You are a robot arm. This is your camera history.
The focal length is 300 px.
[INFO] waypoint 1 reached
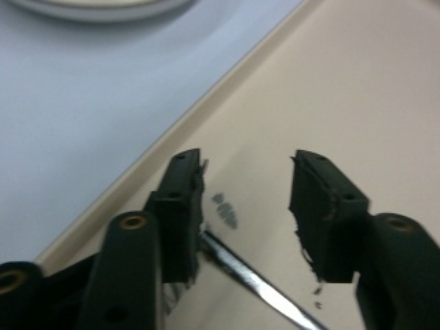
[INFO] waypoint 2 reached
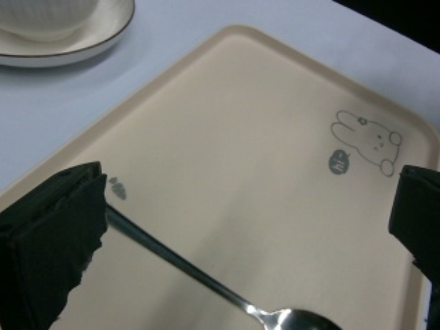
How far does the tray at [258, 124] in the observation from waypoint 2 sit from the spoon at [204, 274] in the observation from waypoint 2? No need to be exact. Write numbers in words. One hundred forty-eight millimetres.
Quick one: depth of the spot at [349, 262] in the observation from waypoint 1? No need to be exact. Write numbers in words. Seventy-nine millimetres.
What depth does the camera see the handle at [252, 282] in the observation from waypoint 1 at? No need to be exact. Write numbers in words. One hundred forty-two millimetres.
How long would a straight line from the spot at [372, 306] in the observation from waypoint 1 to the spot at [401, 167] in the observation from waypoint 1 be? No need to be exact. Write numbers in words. One hundred forty millimetres.
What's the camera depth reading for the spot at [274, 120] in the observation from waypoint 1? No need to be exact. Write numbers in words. One hundred eighty millimetres.
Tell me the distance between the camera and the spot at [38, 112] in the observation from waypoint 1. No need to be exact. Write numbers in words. One hundred sixty-two millimetres.
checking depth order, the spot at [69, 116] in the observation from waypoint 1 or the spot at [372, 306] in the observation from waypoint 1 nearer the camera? The spot at [372, 306] in the observation from waypoint 1.
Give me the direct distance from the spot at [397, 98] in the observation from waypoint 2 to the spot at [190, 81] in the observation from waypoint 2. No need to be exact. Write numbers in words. Two hundred fifty-one millimetres.
